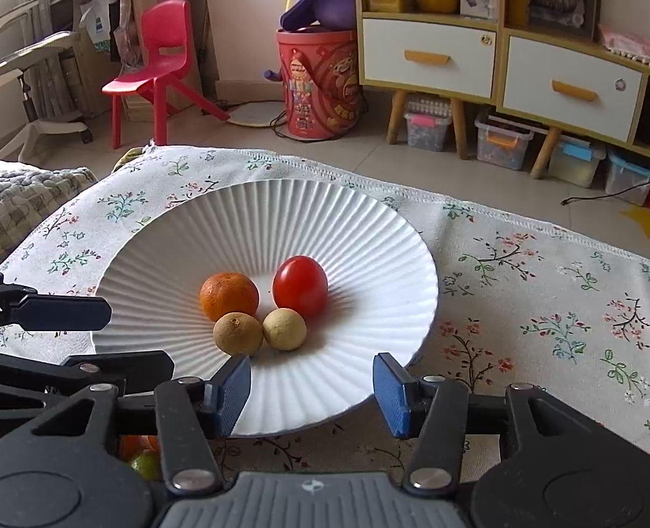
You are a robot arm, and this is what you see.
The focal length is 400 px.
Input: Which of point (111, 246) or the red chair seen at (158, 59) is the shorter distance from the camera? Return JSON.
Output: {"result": "point (111, 246)"}
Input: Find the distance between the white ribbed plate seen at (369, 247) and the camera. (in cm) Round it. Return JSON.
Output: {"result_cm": 27}
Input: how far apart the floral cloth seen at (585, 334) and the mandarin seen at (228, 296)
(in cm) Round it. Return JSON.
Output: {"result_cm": 24}
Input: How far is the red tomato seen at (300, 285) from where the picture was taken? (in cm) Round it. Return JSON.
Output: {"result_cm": 23}
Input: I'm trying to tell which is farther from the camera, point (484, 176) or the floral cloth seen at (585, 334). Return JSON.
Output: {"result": "point (484, 176)"}
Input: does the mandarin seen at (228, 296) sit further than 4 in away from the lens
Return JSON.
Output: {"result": true}
